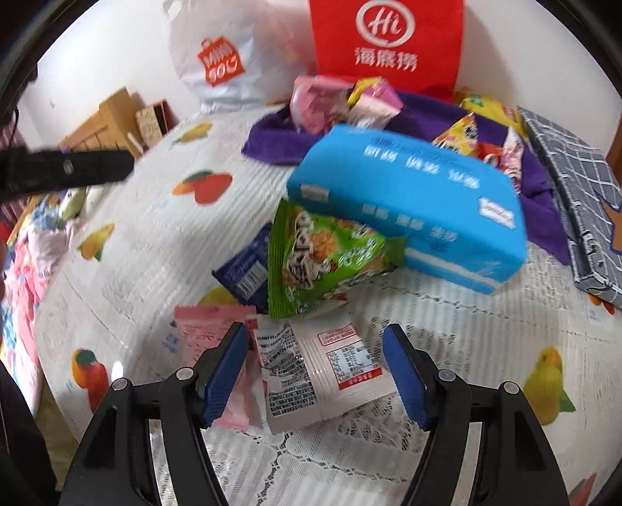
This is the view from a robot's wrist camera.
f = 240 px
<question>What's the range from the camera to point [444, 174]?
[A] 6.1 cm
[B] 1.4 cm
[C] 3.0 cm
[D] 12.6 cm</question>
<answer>[D] 12.6 cm</answer>
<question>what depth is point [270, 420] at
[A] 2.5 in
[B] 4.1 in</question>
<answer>[B] 4.1 in</answer>
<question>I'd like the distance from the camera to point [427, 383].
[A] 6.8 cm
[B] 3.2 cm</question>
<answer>[A] 6.8 cm</answer>
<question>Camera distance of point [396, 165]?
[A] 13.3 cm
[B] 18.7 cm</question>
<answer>[A] 13.3 cm</answer>
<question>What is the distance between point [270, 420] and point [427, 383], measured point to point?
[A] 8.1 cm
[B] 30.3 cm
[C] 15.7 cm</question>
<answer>[A] 8.1 cm</answer>
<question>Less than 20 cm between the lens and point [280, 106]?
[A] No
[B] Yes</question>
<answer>[A] No</answer>
